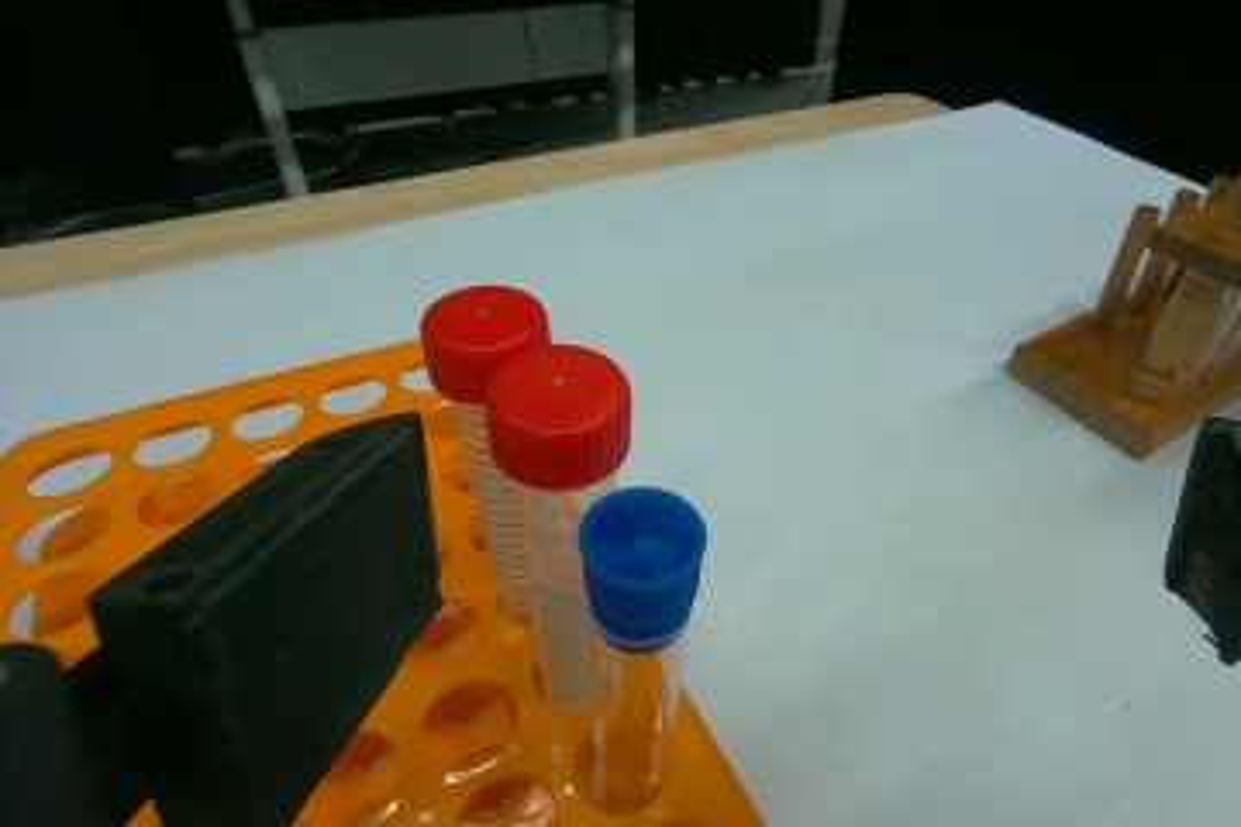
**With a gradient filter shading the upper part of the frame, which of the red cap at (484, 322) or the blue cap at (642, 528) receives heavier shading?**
the red cap

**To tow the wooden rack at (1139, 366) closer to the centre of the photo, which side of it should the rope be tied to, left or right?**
left

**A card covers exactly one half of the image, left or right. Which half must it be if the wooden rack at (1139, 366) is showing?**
left

